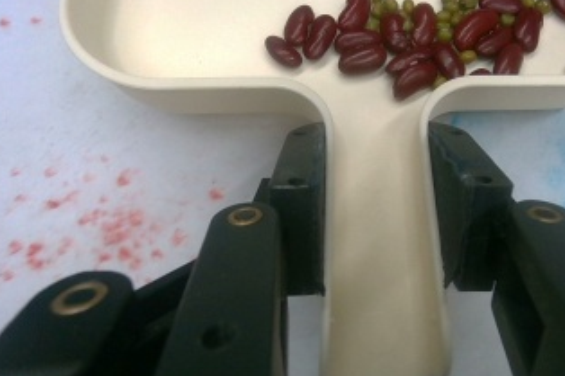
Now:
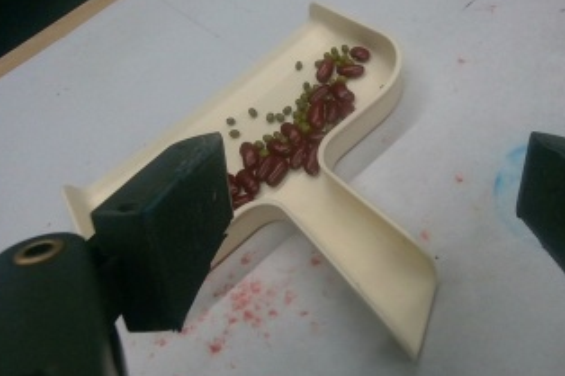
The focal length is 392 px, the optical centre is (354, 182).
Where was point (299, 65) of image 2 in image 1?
out of view
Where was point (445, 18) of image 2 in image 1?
out of view
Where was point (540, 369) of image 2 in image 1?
[454, 349]
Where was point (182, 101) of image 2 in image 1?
out of view
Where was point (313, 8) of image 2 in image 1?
out of view
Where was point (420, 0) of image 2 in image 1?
out of view
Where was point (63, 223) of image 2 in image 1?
out of view
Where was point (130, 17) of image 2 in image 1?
out of view
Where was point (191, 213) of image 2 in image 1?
on the gripper
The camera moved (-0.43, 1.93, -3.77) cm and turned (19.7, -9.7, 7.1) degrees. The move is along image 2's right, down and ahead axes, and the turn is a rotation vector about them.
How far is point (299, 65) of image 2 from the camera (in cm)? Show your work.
In image 1: out of view, so can't triangulate
Estimated depth ≈ 22.9 cm
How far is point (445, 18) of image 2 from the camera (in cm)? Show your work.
In image 1: out of view, so can't triangulate
Estimated depth ≈ 22.3 cm
